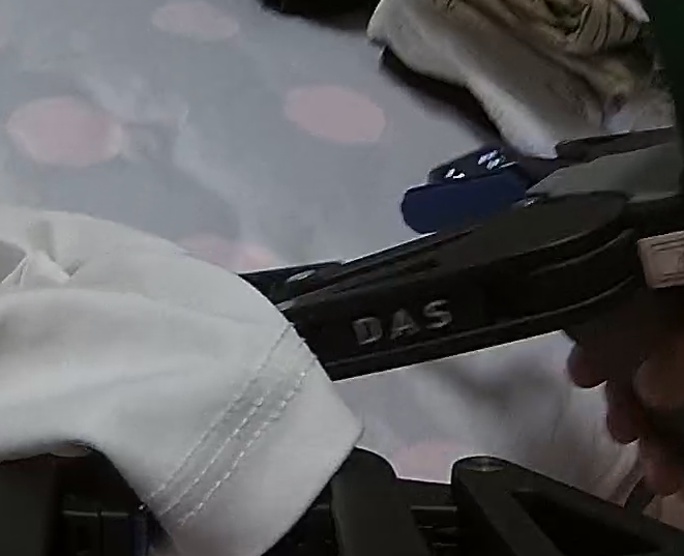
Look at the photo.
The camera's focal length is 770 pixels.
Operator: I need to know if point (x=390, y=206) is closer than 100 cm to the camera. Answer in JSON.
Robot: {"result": true}
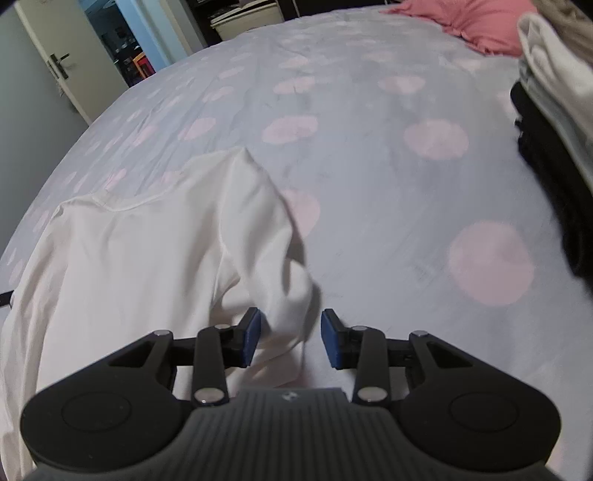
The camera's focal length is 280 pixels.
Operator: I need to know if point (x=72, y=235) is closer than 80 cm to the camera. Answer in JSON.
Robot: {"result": true}
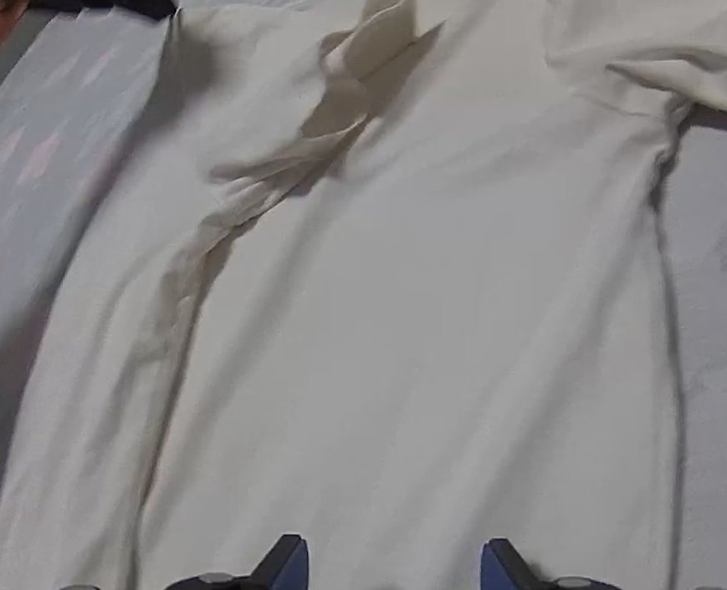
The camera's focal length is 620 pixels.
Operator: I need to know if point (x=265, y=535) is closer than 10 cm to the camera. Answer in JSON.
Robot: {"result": false}
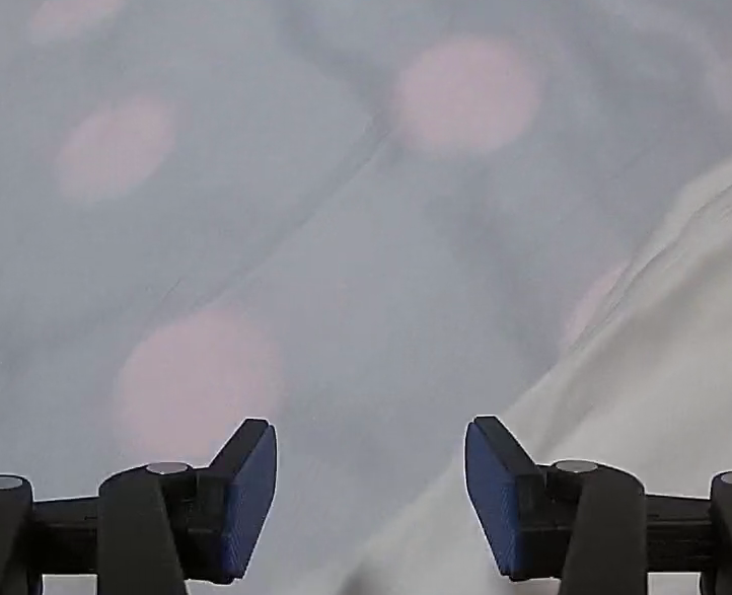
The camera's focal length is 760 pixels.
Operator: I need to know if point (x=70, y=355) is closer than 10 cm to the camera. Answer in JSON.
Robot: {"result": false}
